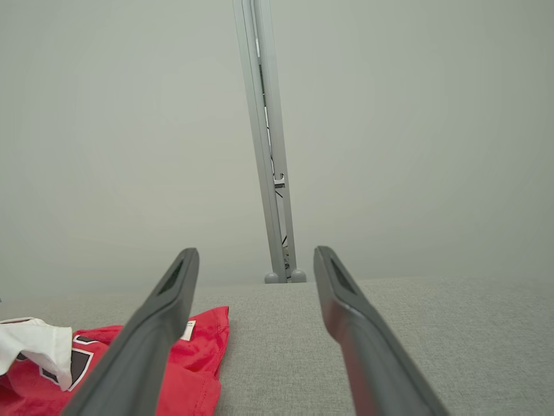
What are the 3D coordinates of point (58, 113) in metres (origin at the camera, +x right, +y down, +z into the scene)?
(-0.527, -0.230, 0.656)

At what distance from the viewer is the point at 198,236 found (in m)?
0.729

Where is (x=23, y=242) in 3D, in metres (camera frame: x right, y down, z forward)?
(-0.744, 0.100, 0.758)

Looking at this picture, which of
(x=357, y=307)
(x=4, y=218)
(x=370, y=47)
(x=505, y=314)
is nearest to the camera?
(x=357, y=307)

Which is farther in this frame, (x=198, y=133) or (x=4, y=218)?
(x=4, y=218)

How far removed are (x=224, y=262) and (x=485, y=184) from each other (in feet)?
2.064

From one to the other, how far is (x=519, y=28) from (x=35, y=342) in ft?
2.860

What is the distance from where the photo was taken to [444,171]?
25.62 inches

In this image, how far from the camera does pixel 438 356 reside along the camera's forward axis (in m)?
0.279

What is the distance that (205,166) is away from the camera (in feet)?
2.231

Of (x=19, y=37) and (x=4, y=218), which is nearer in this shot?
(x=19, y=37)

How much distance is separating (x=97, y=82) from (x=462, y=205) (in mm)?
872

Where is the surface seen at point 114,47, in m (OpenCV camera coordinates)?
(-0.355, -0.352, 0.614)

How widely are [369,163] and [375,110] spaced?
0.109 meters

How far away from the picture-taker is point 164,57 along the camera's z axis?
61.9 centimetres

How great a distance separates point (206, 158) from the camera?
0.675 meters

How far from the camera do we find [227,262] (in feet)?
2.451

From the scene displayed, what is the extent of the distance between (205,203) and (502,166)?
66.4 cm

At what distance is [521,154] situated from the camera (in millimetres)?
626

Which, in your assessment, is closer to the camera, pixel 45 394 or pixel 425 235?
pixel 45 394

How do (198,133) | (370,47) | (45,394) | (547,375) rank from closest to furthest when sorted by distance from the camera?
(45,394)
(547,375)
(370,47)
(198,133)

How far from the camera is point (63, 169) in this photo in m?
0.693

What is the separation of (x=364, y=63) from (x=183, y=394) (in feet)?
2.103
